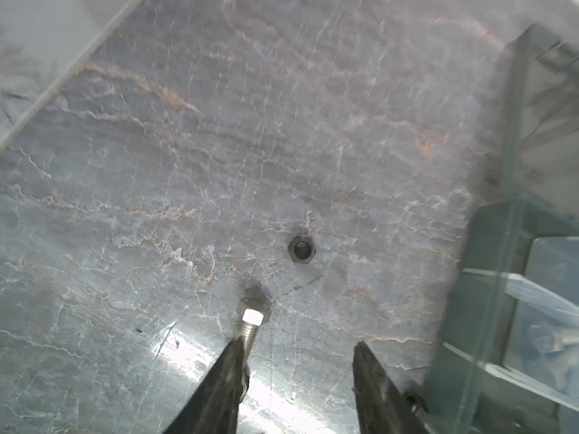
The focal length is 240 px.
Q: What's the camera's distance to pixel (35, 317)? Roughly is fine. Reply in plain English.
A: The depth of pixel (35, 317) is 18 cm.
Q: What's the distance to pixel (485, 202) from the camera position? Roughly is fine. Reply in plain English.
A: In this image, the depth of pixel (485, 202) is roughly 24 cm.
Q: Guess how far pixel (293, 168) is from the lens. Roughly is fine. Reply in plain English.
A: Pixel (293, 168) is at a depth of 22 cm.
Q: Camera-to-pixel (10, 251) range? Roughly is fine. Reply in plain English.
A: The z-distance from the camera to pixel (10, 251) is 19 cm.
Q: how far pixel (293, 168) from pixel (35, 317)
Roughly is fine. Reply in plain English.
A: Taking depth into account, pixel (293, 168) and pixel (35, 317) are 22 cm apart.
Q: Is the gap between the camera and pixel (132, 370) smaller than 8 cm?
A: No.
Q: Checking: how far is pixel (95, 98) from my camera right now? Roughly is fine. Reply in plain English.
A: From the viewpoint of this photo, pixel (95, 98) is 20 cm away.
